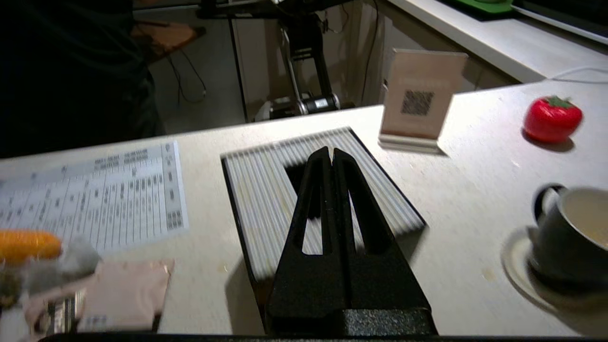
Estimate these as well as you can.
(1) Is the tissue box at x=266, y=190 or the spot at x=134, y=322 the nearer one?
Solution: The tissue box at x=266, y=190
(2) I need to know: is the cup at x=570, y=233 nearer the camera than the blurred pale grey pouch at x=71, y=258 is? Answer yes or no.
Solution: Yes
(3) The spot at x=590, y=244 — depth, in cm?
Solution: 28.0 centimeters
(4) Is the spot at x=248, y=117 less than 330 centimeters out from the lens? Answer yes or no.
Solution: Yes
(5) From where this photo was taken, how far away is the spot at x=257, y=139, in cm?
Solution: 55.1 centimeters
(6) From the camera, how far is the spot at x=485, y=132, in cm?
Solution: 55.6 centimeters
